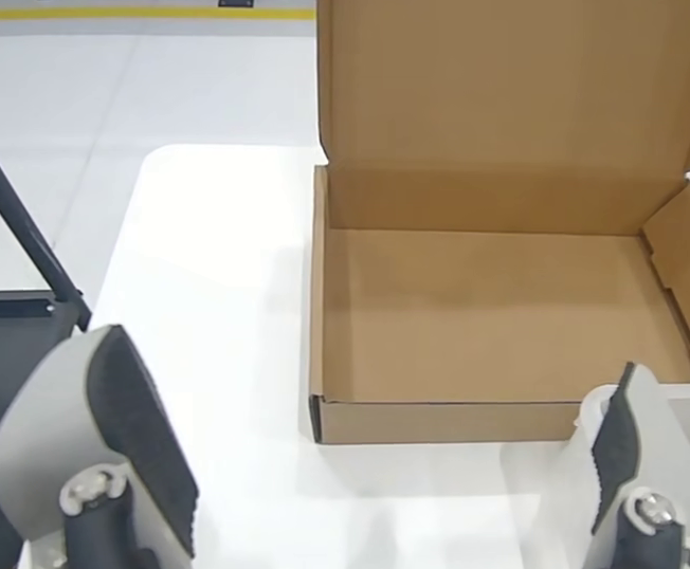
does the spot at pixel <175, 13> sit closer to the lens than the spot at pixel <569, 335> does
True or false? false
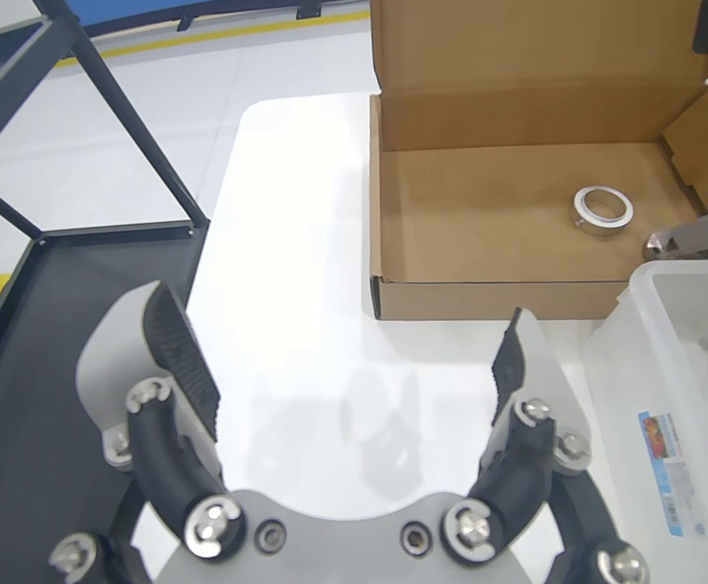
does the spot at pixel <478, 61> sit closer to the lens than the spot at pixel <169, 375> does
True or false? false
